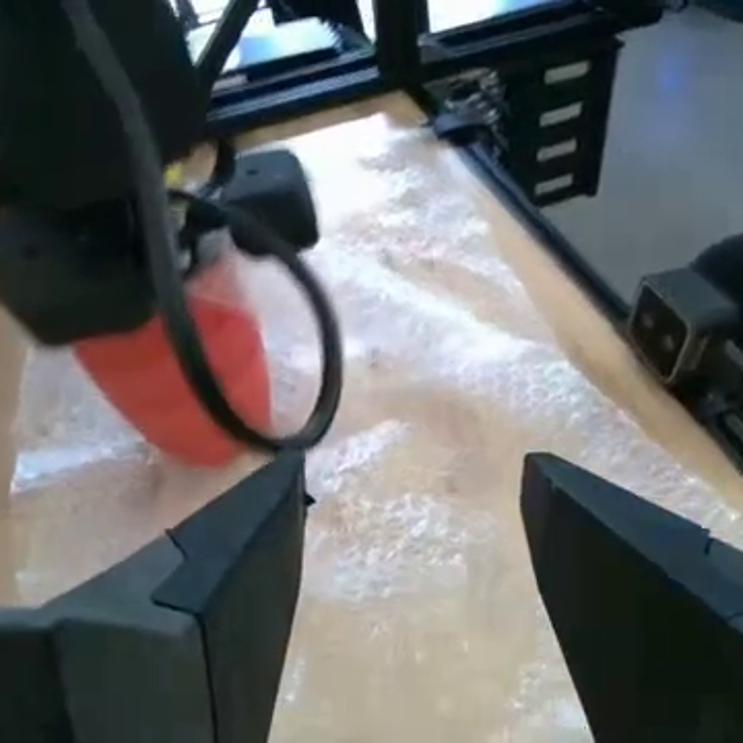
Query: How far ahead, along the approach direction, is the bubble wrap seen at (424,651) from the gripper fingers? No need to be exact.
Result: 13 centimetres.
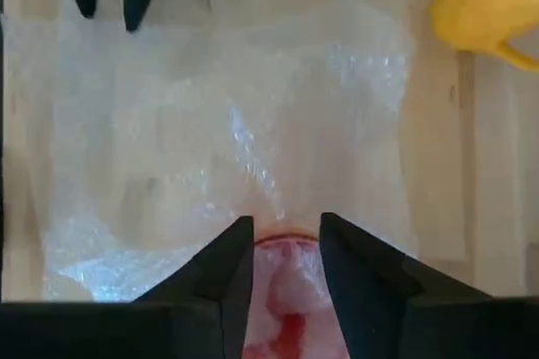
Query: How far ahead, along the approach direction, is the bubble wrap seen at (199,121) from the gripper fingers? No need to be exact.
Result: 19 centimetres.
